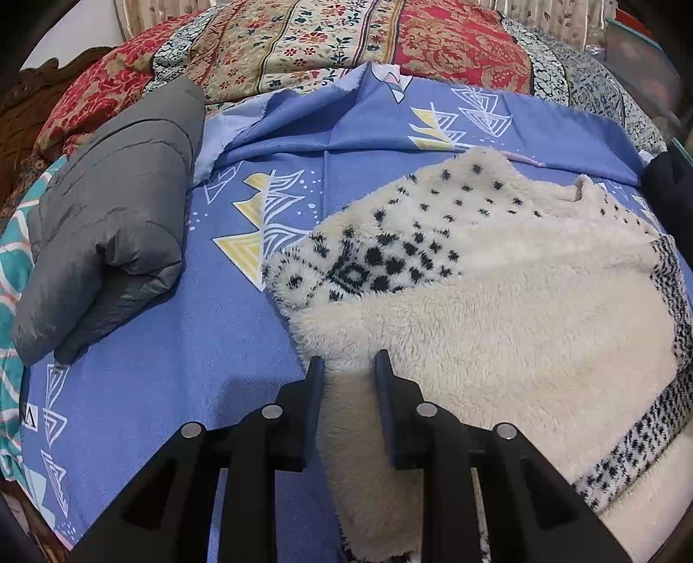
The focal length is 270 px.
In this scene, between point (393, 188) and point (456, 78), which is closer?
point (393, 188)

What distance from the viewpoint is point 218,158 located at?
0.259 metres

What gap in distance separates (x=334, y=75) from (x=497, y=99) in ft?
0.797

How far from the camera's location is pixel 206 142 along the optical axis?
0.270m

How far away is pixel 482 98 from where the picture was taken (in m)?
0.275

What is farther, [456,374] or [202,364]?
[202,364]

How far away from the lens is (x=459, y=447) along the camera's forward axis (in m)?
0.061

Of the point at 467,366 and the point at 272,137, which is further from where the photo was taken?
the point at 272,137

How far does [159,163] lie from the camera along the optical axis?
17.1cm

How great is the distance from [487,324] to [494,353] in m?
0.017

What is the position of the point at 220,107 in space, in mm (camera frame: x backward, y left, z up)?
(-297, 192, 285)

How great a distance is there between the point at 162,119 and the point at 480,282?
33.8 centimetres

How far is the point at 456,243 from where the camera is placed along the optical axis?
15.5cm

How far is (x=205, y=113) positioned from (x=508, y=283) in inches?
17.03

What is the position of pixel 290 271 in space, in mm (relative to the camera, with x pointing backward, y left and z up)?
(-148, 32, 13)

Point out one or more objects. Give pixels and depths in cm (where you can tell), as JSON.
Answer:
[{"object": "cream fleece sweater", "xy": [497, 312], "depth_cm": 12.9}, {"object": "folded grey puffer jacket", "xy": [108, 242]}, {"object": "blue bedsheet", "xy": [173, 354], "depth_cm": 16.3}]

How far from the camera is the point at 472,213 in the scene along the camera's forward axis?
184 mm

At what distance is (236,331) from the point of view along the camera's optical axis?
16.8 cm
